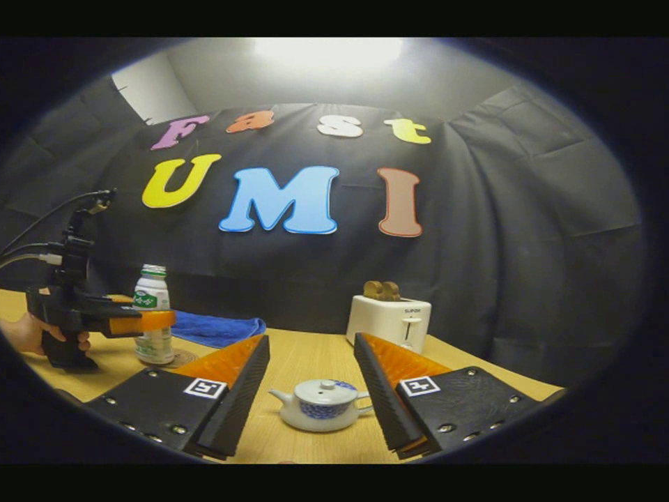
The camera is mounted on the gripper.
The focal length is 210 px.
The real-world distance between the spot at pixel (x=265, y=339) and the spot at pixel (x=210, y=324) is approximately 43.8cm.
Seen from the camera, the spot at pixel (x=313, y=155) lies at a depth of 67.4cm.
The estimated depth of the spot at pixel (x=235, y=295) from the camera is 57.5cm.
The distance from the camera to the spot at pixel (x=281, y=163) comes out to 66.0cm.
The camera is separated from the spot at pixel (x=412, y=346) by 40.5cm.
From the camera's viewpoint, the closer of the spot at pixel (x=210, y=324) and the spot at pixel (x=175, y=270) is the spot at pixel (x=210, y=324).
